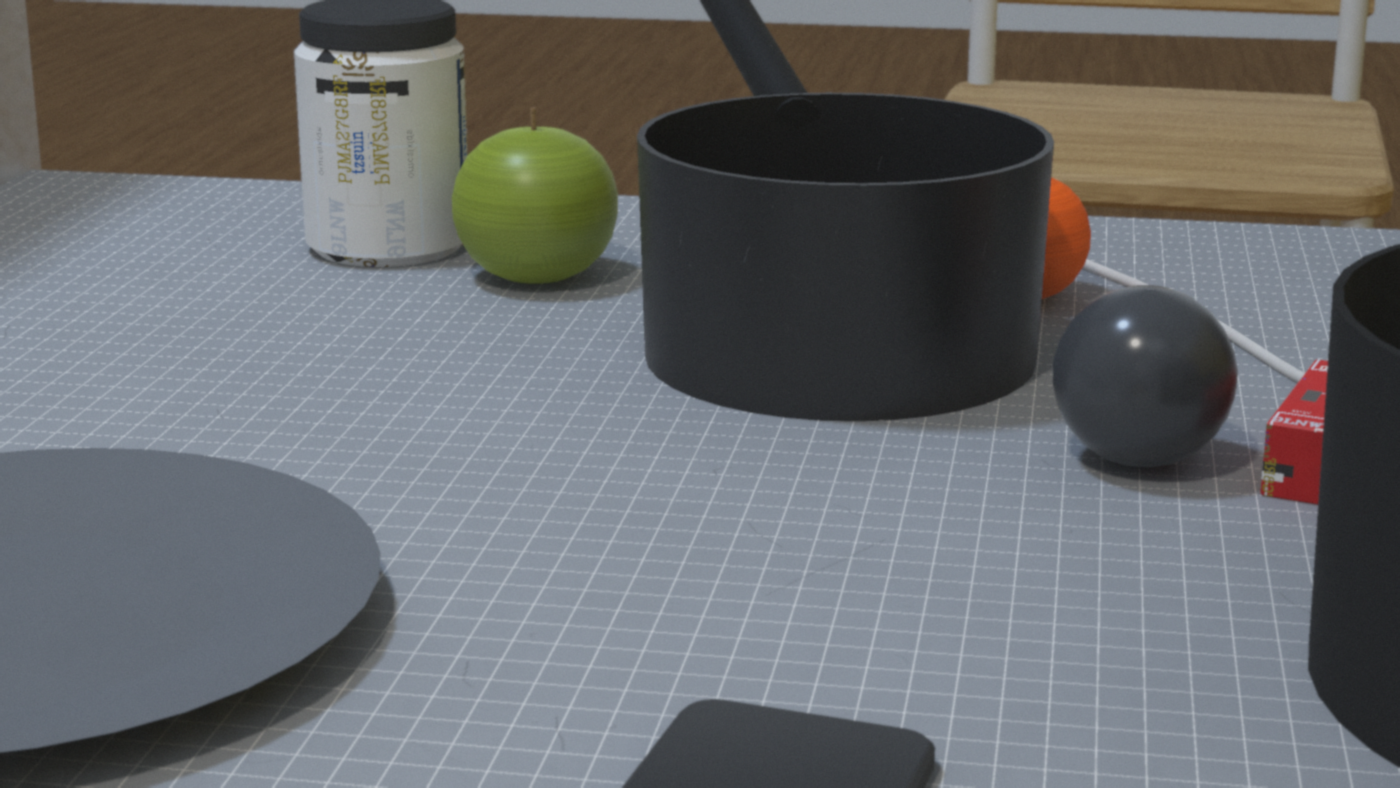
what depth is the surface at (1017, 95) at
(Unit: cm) 240.0cm.
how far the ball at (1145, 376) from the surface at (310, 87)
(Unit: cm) 45.4cm.
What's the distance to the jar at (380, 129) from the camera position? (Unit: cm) 106.8cm.
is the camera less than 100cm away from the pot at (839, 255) Yes.
